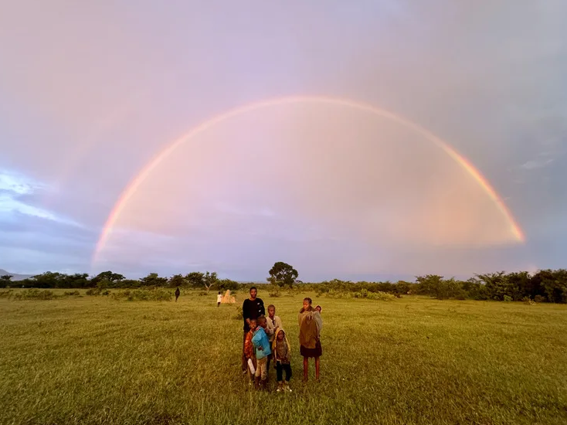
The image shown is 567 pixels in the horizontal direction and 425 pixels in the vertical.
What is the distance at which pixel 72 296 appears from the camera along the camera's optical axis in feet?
150

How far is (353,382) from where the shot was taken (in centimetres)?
939

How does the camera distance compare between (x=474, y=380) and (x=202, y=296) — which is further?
(x=202, y=296)

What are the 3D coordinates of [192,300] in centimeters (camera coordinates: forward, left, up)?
(4168, 1185, -1156)

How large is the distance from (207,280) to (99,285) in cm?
2346

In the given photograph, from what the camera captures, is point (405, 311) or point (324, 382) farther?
point (405, 311)

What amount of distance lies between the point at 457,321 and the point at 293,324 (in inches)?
492

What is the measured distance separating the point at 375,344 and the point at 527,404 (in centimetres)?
689

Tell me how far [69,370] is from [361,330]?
13.7m

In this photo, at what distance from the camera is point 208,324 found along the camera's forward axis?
19.8 m

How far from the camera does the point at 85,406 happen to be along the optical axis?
25.3 ft

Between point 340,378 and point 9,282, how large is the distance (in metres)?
90.1

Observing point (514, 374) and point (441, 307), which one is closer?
point (514, 374)

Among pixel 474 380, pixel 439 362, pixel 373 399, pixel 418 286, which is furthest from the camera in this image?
pixel 418 286

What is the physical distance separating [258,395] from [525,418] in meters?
6.35

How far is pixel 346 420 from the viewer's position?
6.94 m

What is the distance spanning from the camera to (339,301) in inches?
1594

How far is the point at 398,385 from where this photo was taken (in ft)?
30.1

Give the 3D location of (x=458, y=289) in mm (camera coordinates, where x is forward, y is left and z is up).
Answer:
(54627, -30349, -13451)

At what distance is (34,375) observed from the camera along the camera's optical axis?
32.3 feet

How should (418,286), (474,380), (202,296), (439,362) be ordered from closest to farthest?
1. (474,380)
2. (439,362)
3. (202,296)
4. (418,286)

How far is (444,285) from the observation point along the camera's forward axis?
5605 cm

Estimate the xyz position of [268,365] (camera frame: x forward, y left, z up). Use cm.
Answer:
(941, 44, -453)
